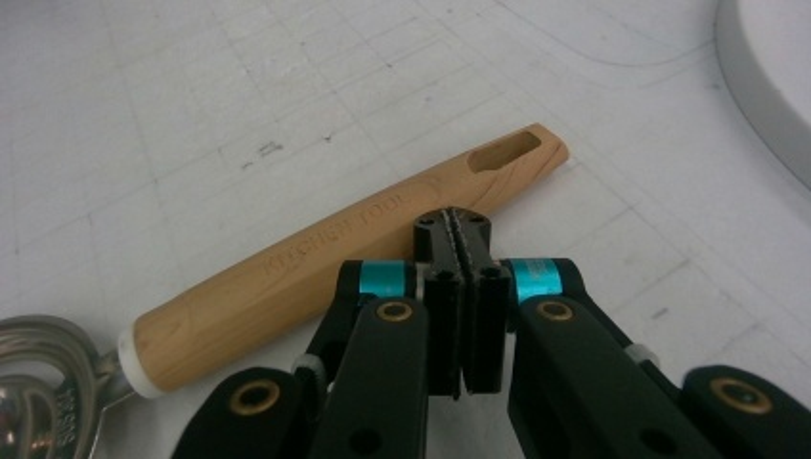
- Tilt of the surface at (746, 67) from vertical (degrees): 12
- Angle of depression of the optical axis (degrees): 58
